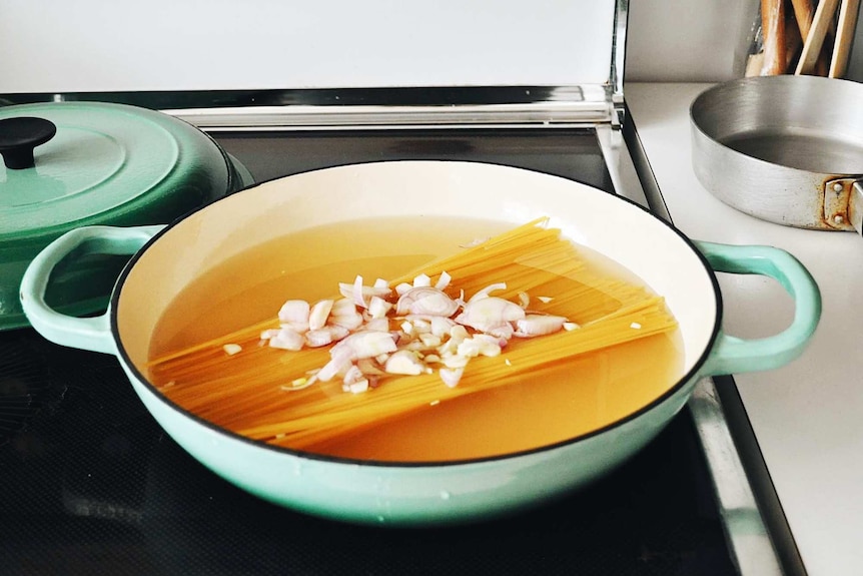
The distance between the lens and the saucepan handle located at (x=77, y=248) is 682 millimetres.
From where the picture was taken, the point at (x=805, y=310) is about 613 millimetres away.
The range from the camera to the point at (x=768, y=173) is 811 millimetres.
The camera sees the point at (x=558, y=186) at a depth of 779 millimetres.
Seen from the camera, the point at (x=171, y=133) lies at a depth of 830 millimetres.
